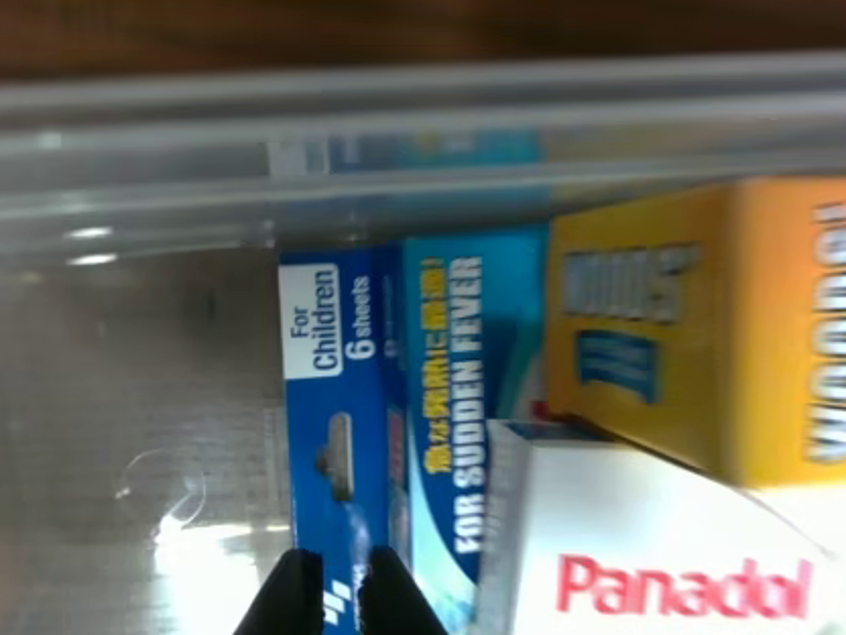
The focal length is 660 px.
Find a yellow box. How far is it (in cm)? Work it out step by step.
Location: (757, 298)
Edge pixels: (759, 180), (759, 485)
Size in pixels = 485 − 180 = 305 px
Actual size ≈ 3.8 cm
Depth = focal length × actual size / size in pixels = 660 × 3.8 / 305 = 8.2 cm
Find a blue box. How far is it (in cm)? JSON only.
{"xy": [332, 298], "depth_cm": 15.2}
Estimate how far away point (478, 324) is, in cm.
13.5
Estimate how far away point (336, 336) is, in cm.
15.3
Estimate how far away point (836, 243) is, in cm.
8.1
